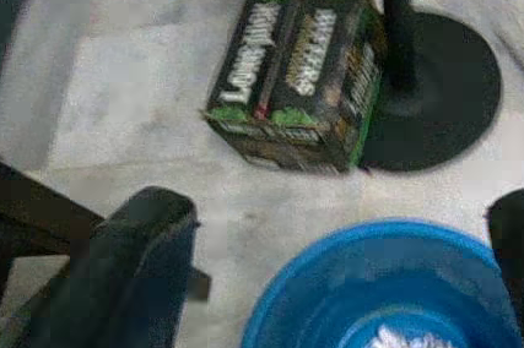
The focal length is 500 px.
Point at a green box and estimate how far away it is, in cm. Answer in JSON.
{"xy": [293, 97], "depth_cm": 63.1}
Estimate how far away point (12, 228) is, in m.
0.380
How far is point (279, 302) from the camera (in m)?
0.461
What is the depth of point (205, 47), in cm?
89.2
